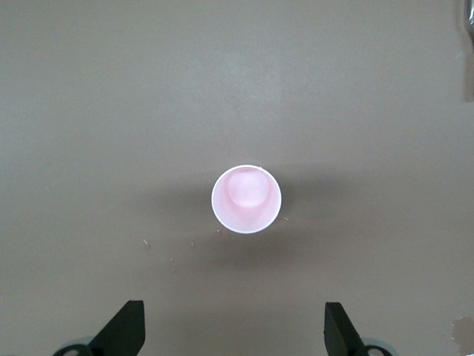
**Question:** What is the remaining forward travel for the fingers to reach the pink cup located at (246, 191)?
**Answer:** 25.3 centimetres more.

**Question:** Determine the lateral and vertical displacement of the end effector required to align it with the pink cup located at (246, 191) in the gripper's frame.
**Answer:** You'd move 0.1 centimetres left and 4.2 centimetres up.

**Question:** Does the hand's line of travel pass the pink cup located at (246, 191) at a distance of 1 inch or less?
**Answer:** No

